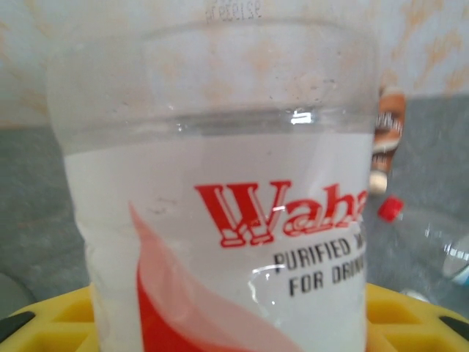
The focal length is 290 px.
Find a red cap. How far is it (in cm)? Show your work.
Pixel: (391, 208)
Opposite edges: (382, 219), (398, 199)
Apparent size = √((398 - 382)² + (219 - 199)²) = 26 px
Physical size ≈ 3.2 cm
Depth = focal length · physical size / apparent size = 290 · 3.2 / 26 = 35.7 cm
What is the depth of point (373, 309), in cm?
7.0
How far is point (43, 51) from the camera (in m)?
0.39
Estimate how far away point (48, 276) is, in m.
0.35
